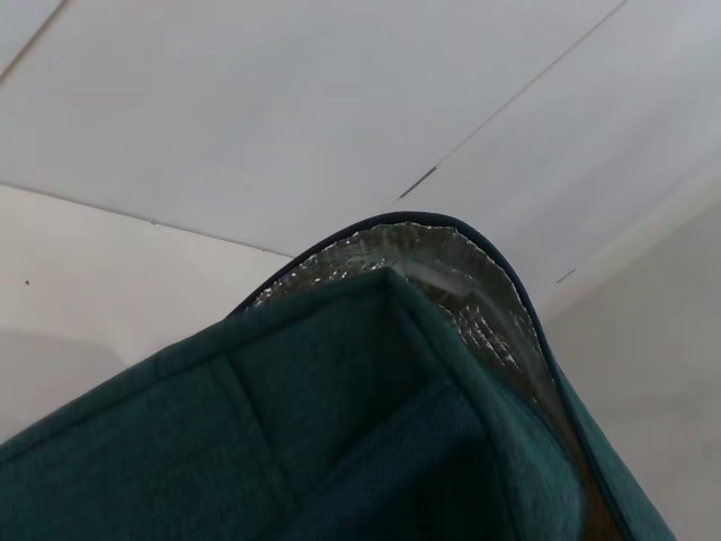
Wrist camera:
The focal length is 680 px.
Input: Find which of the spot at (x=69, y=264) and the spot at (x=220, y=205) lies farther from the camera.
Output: the spot at (x=220, y=205)
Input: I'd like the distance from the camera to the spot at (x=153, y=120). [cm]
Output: approx. 39.1cm
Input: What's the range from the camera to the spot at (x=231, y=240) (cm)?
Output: approx. 54.7cm
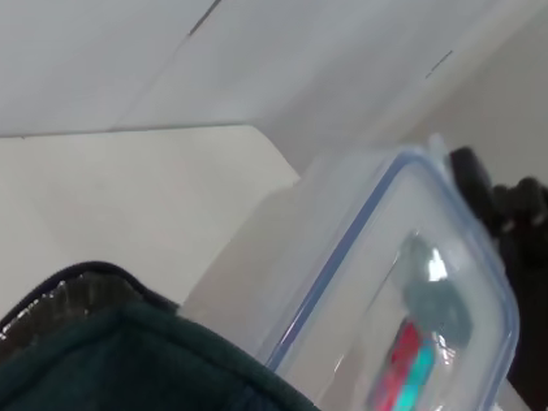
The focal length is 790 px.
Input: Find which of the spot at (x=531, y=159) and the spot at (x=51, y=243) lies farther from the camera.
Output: the spot at (x=531, y=159)
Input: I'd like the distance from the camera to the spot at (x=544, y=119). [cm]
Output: approx. 149.6cm
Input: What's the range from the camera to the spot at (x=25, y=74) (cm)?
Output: approx. 47.8cm
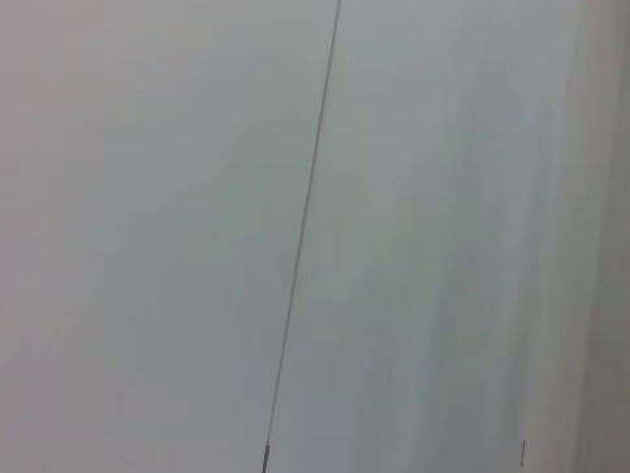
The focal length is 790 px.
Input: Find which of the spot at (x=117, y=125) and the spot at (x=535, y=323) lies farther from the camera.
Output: the spot at (x=535, y=323)
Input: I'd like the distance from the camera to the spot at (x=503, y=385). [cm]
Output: approx. 116.9cm
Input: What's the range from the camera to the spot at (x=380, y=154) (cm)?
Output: approx. 81.5cm
